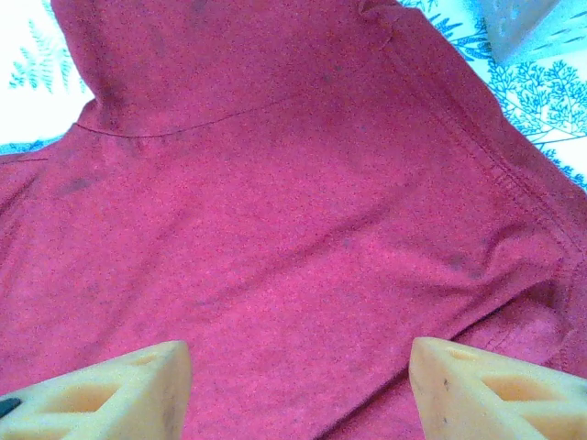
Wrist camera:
How far past the fingertips, in the pointing direction, is the cloth @ (276,192), in mm? Format: JSON
Answer:
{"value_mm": 140}
The gripper needs to line up with the cloth @ (276,192); what side-to-side move does that take, in mm? Format: JSON Use signs: + is left.
Answer:
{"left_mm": 12}
